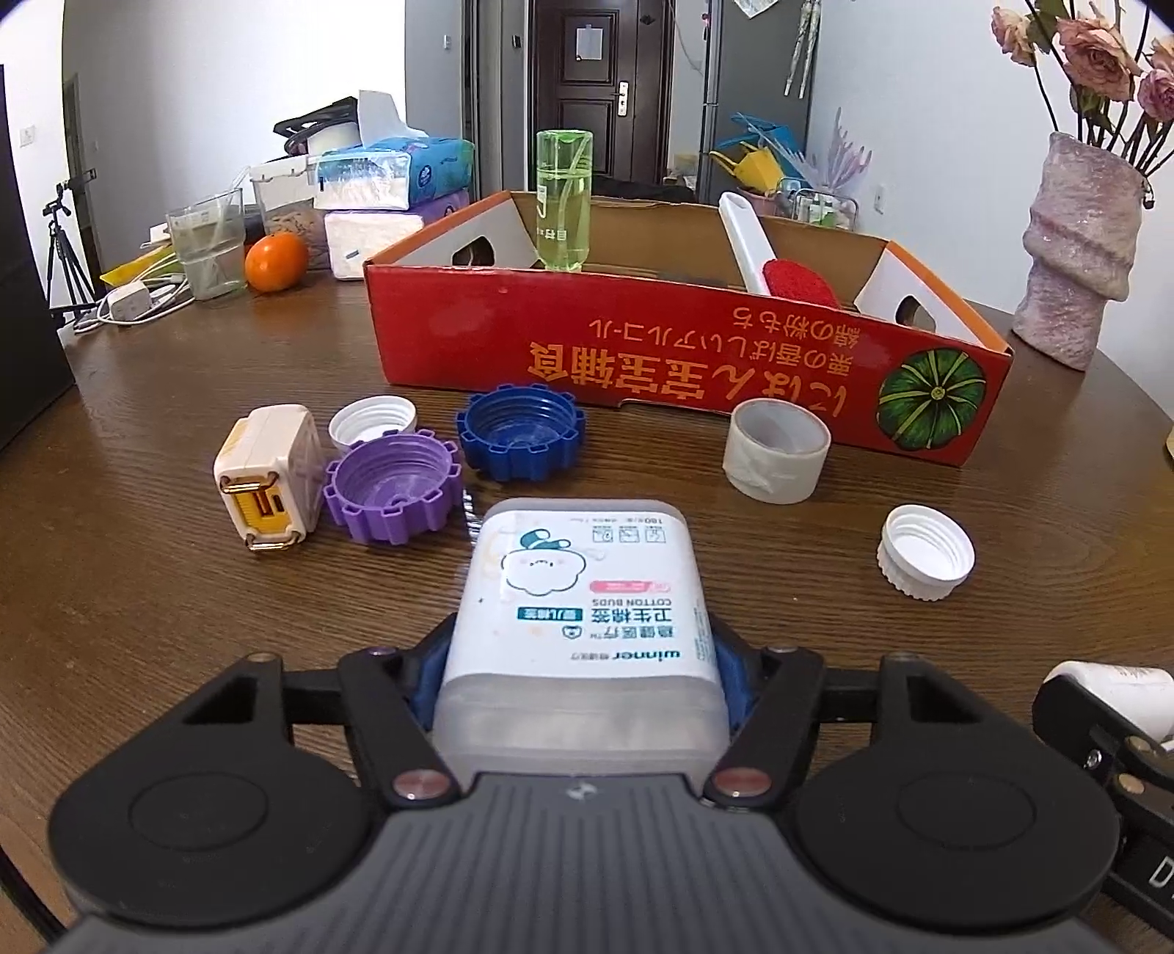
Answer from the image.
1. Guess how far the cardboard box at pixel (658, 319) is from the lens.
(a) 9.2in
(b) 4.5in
(a) 9.2in
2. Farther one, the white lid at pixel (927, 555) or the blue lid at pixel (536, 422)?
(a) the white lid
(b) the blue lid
(b) the blue lid
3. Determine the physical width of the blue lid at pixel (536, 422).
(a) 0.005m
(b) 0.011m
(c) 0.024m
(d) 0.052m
(d) 0.052m
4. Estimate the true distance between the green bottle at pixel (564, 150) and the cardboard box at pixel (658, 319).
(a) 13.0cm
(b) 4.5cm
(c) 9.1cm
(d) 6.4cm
(a) 13.0cm
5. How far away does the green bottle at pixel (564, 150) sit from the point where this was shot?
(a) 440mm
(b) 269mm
(b) 269mm
